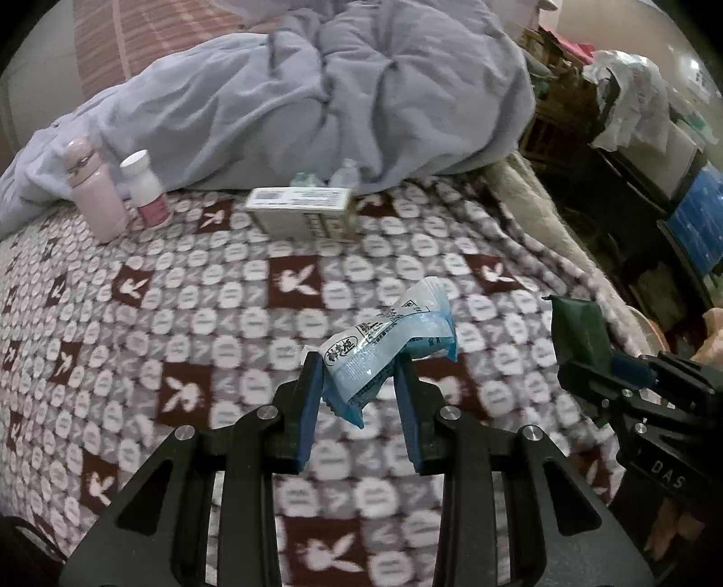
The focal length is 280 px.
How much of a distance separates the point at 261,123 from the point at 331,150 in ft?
0.270

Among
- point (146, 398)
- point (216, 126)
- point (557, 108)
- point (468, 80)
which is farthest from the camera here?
point (557, 108)

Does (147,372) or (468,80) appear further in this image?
(468,80)

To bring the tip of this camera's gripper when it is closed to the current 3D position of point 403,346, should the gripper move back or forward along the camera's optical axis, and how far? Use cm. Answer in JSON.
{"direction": "back", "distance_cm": 2.5}

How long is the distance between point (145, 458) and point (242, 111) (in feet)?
1.102

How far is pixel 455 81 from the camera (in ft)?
0.724

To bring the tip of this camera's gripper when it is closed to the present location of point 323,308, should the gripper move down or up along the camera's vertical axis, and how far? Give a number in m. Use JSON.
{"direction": "up", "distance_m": 0.024}

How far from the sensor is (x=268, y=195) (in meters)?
0.247

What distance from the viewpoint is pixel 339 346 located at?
10.9cm

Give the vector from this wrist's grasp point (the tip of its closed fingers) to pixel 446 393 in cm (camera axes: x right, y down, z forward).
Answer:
(6.3, 3.5, 5.1)

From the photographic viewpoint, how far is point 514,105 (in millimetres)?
235

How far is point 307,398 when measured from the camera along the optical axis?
0.263 ft

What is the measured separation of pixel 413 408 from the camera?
7.6 centimetres

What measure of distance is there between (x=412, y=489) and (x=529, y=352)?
14.4cm

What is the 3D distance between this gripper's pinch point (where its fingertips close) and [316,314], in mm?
106

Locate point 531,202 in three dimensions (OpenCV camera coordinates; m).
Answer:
(0.199, -0.105, 0.261)

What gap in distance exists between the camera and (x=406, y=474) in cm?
14.7

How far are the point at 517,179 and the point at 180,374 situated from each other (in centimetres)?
40.0

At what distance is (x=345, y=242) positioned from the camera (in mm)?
270

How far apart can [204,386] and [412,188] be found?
0.305m

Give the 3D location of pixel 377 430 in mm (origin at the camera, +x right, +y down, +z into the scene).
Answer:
(13, 89, 169)

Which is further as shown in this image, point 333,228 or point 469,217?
point 469,217

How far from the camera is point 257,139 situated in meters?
0.252

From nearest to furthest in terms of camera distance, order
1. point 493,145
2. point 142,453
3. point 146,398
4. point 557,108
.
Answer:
point 142,453, point 146,398, point 493,145, point 557,108

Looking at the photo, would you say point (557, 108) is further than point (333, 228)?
Yes

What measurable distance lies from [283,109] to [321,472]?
323mm

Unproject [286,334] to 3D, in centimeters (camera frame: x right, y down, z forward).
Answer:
(-5.7, 3.1, 21.7)
